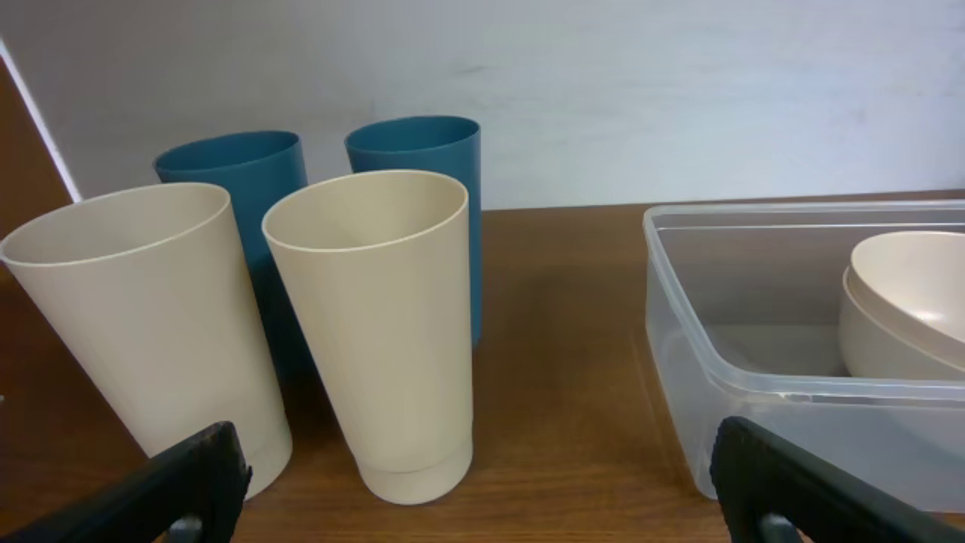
- If the container at <748, 261> is the target, which direction of camera turn would worsen the aim, right or left?
= left
- Suppose the robot wants the container at <748, 261> to leave its view as fast as possible. Should it rotate the camera right or left?
= left
